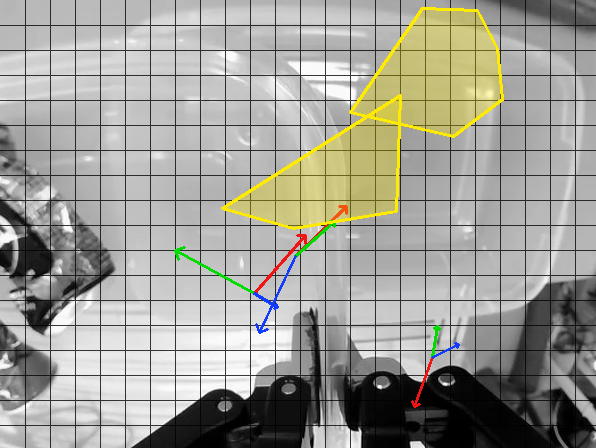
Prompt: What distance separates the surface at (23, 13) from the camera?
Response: 11 inches

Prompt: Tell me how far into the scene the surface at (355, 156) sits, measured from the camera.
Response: 14 inches

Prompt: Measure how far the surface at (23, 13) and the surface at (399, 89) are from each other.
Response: 14 inches

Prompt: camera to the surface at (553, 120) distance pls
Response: 11 inches

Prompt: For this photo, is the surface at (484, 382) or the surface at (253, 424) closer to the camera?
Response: the surface at (253, 424)

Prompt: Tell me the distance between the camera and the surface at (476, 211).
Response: 15 inches

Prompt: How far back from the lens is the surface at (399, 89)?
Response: 13 inches

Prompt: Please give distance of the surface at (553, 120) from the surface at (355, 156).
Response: 7 inches

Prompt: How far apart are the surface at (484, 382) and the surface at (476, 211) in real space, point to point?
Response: 60 inches

